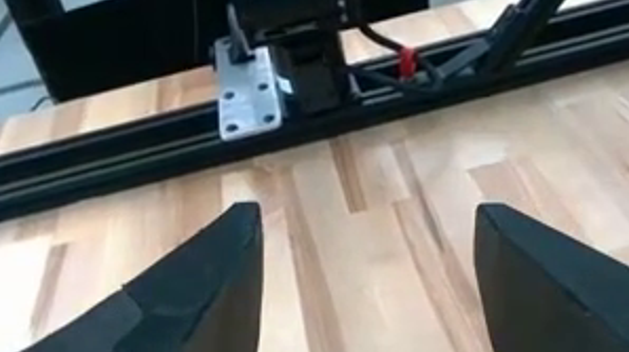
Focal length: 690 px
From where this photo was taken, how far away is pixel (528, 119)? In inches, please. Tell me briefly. That's 20.1 inches.
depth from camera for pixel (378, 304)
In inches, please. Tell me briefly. 15.8 inches, roughly.
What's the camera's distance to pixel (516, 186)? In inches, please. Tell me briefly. Maybe 18.0 inches.
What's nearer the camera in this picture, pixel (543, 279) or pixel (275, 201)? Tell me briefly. Should be pixel (543, 279).
